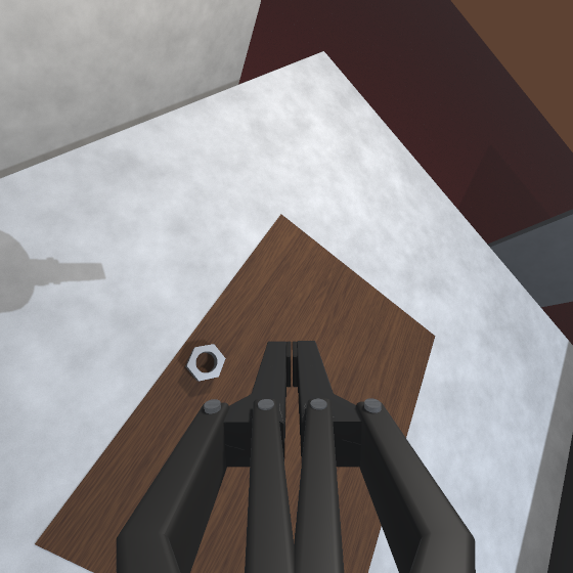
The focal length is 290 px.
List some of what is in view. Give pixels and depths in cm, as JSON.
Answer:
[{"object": "nut", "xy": [216, 358], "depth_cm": 34.6}]

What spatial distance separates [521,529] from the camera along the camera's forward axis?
0.474 meters

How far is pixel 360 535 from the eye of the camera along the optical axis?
0.369 metres

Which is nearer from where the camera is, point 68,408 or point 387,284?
point 68,408

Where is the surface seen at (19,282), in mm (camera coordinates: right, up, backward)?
(-284, 4, -307)

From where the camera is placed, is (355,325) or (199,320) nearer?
(199,320)

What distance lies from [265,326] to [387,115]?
2.221 metres

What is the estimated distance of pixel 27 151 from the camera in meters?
0.547

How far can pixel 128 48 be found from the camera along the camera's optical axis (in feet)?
1.741

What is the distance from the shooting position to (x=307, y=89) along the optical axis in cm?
57.8

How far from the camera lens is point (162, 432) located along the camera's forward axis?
0.318 meters

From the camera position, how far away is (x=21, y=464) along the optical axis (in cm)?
26.9

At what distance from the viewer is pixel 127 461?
29.8 cm

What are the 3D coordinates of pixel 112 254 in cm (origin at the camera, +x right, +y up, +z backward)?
(-21.2, 3.9, -35.0)

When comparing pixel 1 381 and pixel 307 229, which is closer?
pixel 1 381

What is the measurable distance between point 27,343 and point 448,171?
255.1 cm

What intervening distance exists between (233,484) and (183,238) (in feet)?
1.010

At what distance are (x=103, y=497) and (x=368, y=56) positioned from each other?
2.831m
